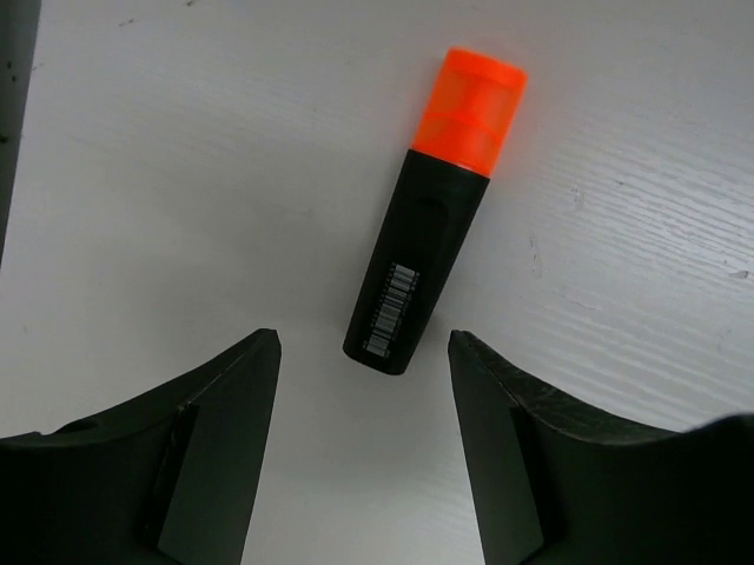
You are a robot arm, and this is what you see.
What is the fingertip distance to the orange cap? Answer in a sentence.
The Euclidean distance from the gripper fingertips to the orange cap is 3.3 inches.

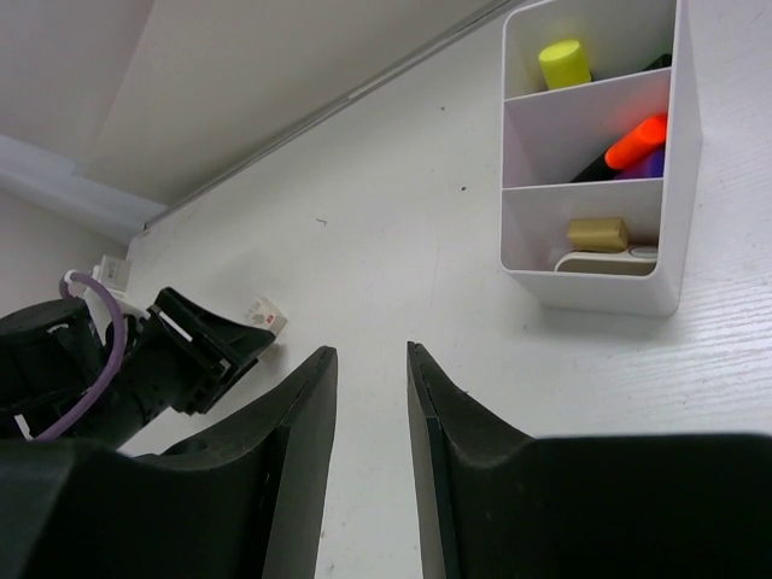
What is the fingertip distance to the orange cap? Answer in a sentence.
The Euclidean distance from the gripper fingertips to the orange cap is 8.4 inches.

